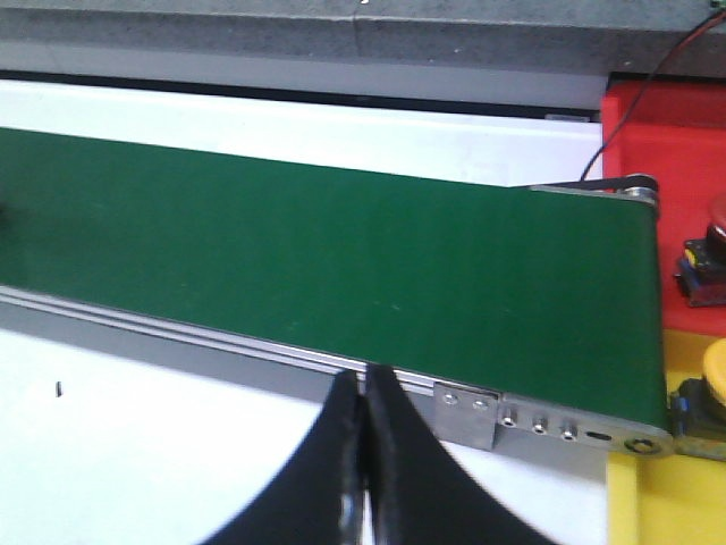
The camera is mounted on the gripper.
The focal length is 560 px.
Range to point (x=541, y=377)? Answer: about 0.287 meters
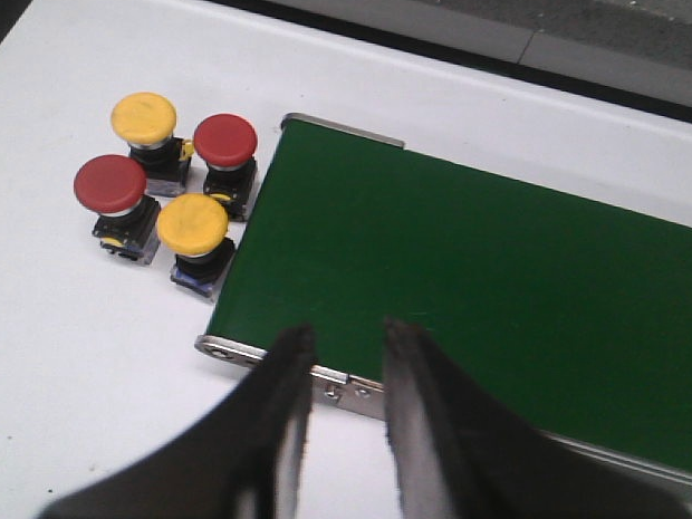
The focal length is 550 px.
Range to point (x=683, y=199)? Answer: about 0.437 meters
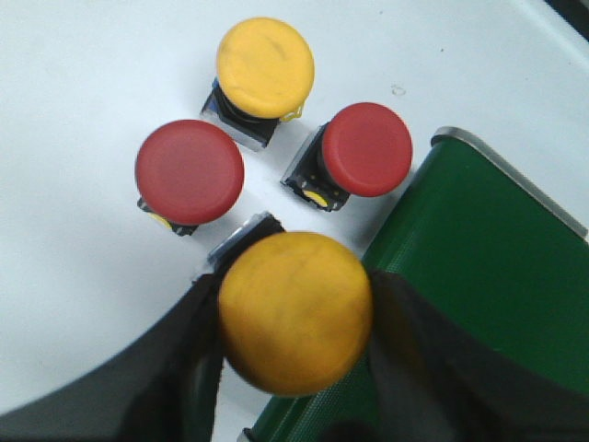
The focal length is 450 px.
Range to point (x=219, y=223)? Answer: about 0.238 meters
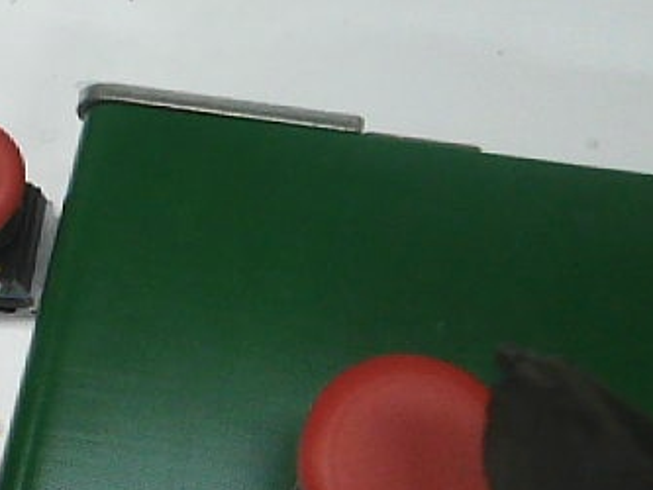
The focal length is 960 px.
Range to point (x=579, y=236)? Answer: about 0.260 meters
